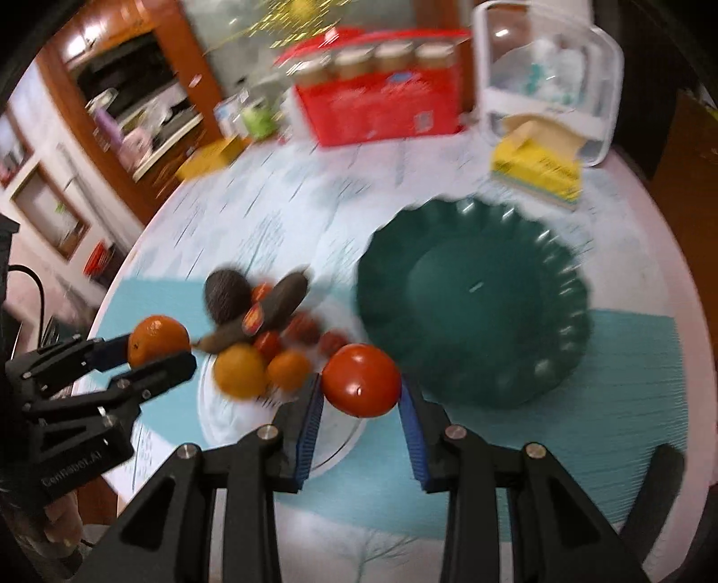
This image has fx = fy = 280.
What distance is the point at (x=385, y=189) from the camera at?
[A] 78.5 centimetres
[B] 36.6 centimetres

B

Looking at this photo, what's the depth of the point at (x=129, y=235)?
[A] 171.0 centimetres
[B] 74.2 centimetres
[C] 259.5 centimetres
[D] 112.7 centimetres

D

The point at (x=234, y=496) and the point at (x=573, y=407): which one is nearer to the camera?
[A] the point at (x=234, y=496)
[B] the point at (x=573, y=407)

A

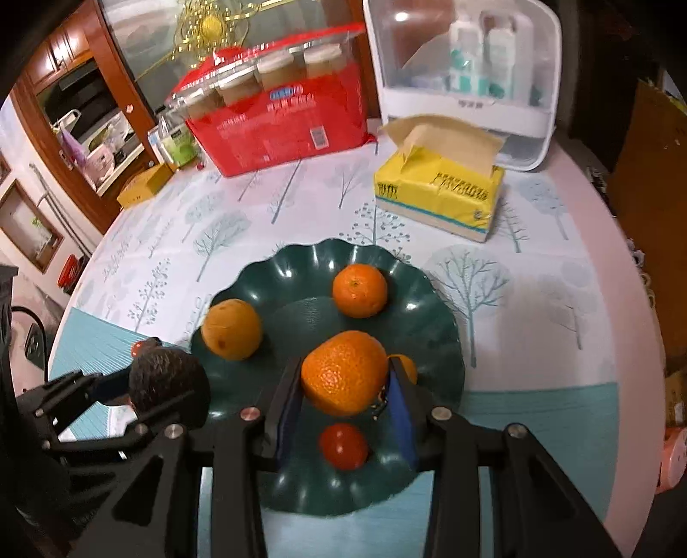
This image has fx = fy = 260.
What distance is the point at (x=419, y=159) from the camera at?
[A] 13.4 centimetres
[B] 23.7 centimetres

B

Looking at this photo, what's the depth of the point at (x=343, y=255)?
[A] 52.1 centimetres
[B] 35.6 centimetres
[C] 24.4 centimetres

C

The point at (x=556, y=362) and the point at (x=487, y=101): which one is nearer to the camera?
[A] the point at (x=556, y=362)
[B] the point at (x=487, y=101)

A

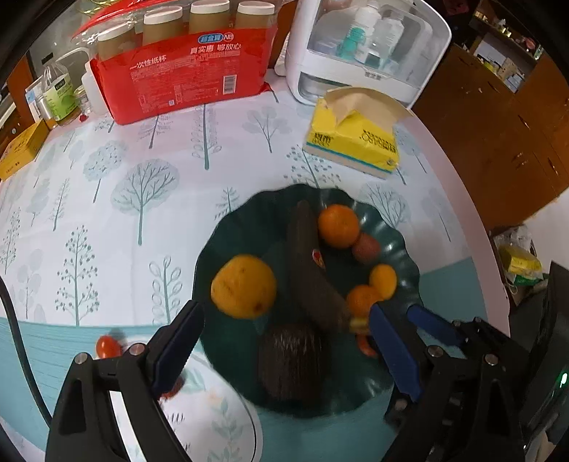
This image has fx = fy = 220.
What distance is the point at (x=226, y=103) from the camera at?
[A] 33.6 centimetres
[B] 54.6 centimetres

A

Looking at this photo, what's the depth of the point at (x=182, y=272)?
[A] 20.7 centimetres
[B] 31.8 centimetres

A

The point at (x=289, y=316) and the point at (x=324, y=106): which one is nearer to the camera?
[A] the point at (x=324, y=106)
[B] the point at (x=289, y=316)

B

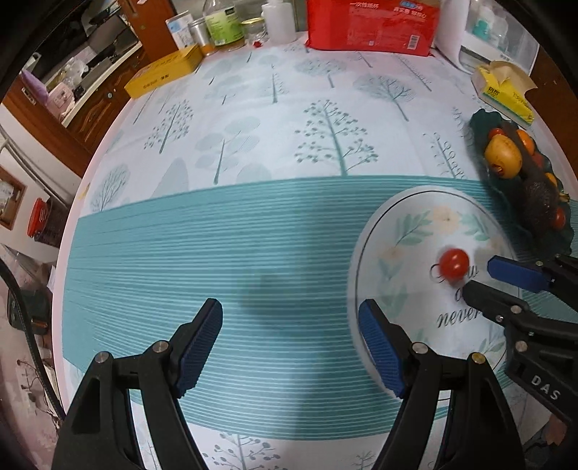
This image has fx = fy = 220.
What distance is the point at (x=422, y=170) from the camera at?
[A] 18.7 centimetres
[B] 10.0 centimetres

A

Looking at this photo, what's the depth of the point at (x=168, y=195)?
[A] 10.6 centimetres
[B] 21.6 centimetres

B

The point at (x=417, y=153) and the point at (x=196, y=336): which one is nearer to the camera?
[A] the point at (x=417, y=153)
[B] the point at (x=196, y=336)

B

